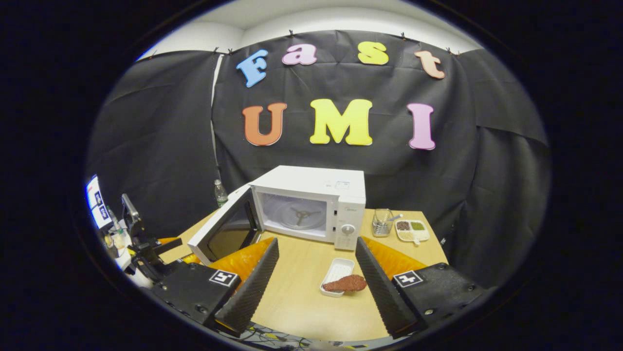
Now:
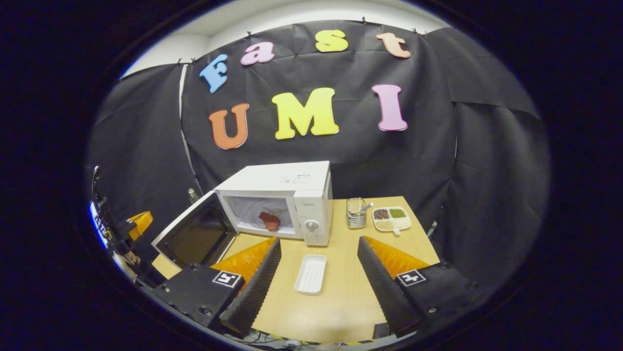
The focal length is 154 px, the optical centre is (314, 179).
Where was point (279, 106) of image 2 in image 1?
[317, 110]
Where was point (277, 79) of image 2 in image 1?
[318, 84]
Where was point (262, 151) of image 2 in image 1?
[293, 152]
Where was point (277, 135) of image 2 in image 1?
[312, 139]
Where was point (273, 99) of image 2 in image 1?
[312, 103]
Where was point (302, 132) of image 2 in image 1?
[337, 140]
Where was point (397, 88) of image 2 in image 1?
[430, 109]
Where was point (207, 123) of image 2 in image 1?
[240, 116]
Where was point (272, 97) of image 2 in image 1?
[311, 101]
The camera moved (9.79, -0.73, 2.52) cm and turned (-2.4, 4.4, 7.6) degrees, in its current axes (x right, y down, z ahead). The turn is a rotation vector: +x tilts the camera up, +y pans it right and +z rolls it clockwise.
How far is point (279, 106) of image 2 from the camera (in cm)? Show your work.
Match in image 1: (317, 110)
Lens distortion: too large to triangulate
Depth by eye ≈ 79.5 cm
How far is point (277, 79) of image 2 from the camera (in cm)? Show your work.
Match in image 1: (318, 84)
Lens distortion: too large to triangulate
Depth by eye ≈ 72.2 cm
